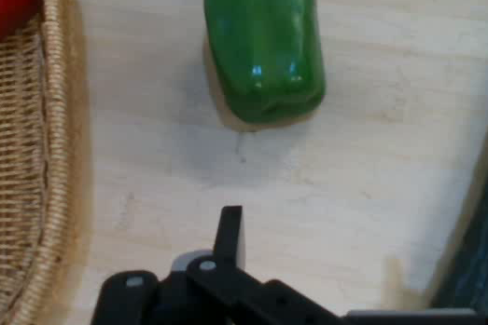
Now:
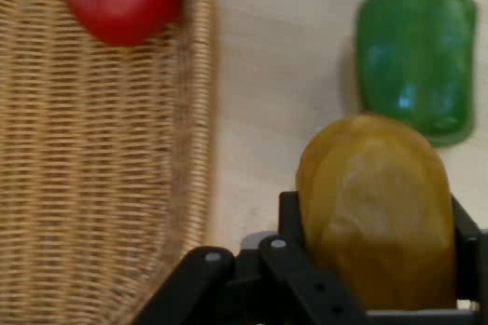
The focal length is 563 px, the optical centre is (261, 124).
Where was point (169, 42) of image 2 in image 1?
[31, 38]
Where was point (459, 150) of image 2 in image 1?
[314, 114]
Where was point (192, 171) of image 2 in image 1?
[54, 149]
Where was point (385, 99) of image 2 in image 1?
[239, 68]
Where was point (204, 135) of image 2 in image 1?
[64, 113]
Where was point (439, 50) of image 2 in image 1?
[279, 17]
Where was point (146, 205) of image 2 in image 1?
[17, 201]
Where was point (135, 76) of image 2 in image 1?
out of view
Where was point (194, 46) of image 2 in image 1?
[48, 28]
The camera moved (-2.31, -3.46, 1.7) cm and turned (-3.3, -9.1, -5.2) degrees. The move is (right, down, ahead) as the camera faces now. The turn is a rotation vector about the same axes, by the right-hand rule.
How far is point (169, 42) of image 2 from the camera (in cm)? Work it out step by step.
In image 1: (31, 38)
Lens distortion: small
With the camera's turn undone = (31, 38) rotated by (3.3, 9.1, 5.2) degrees = (137, -6)
Disparity in y = -6 - 42 = -48 px
Pixels from centre = -6 - 124 = -130 px
Depth = (focal length × move down - pixels from centre × move ahead) / disparity = (563 × (-3.46) - (-130) × 1.7) / (-48) = (-1947.98 - (-221)) / (-48) = -1726.98 / (-48) = 36.0 cm
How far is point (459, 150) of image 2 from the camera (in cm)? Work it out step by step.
In image 1: (314, 114)
Lens distortion: small
With the camera's turn undone = (314, 114) rotated by (3.3, 9.1, 5.2) degrees = (409, 90)
Disparity in y = 90 - 150 = -60 px
Pixels from centre = 90 - 124 = -34 px
Depth = (focal length × move down - pixels from centre × move ahead) / disparity = (563 × (-3.46) - (-34) × 1.7) / (-60) = (-1947.98 - (-57.8)) / (-60) = -1890.18 / (-60) = 31.5 cm
